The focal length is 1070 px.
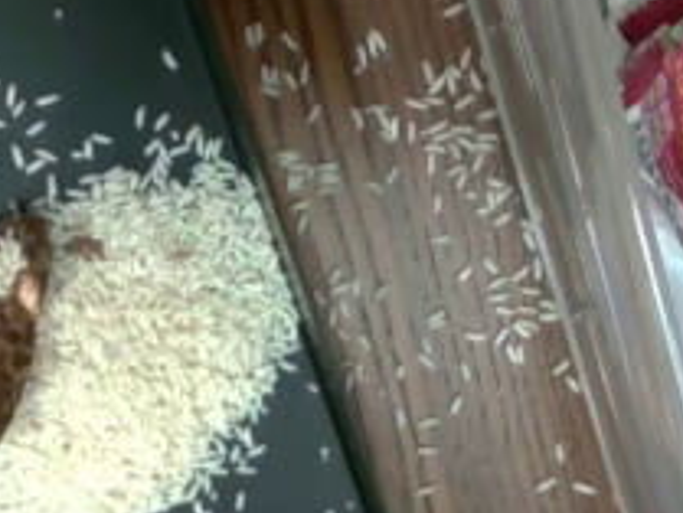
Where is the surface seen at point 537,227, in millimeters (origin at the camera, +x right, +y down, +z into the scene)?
(54, -9, 312)

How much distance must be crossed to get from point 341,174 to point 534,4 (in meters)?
0.070

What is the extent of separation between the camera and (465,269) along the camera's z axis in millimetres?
315

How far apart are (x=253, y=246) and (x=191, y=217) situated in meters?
0.020

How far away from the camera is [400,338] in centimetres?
31.8

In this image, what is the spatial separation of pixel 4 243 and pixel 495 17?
5.91 inches

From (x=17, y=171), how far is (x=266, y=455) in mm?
112

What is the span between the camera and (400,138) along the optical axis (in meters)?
0.305

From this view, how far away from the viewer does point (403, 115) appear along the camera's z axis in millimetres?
304

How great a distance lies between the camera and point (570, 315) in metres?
0.319

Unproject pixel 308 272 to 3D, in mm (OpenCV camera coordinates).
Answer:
(-11, 4, 313)

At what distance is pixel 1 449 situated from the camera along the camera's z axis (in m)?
0.314

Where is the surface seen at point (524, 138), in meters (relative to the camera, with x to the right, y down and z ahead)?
(0.050, -0.034, 0.306)

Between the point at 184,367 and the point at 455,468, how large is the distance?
0.086 meters

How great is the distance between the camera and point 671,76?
0.873ft

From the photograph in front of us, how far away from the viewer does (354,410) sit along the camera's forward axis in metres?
0.323

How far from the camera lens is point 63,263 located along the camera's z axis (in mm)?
303
